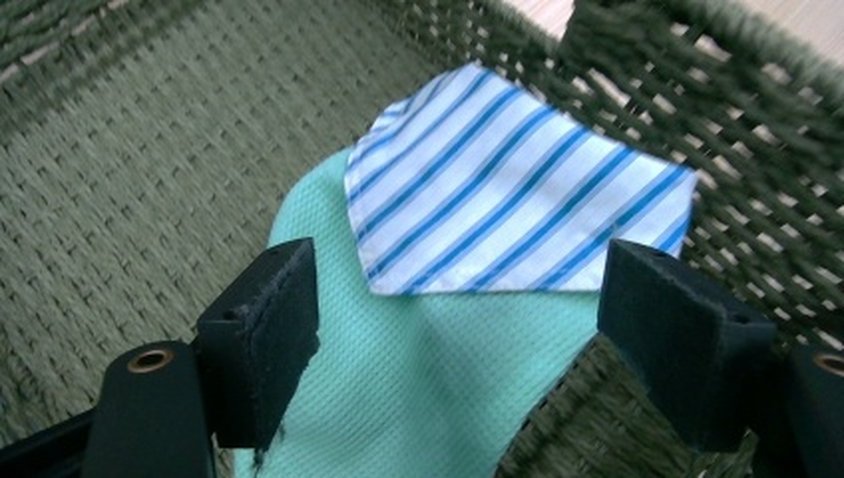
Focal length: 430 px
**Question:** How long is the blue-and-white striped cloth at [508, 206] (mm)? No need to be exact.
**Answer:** 117

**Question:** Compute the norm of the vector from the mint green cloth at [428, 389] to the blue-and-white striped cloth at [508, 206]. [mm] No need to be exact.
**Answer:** 68

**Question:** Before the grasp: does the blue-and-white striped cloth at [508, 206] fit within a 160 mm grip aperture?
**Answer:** Yep.

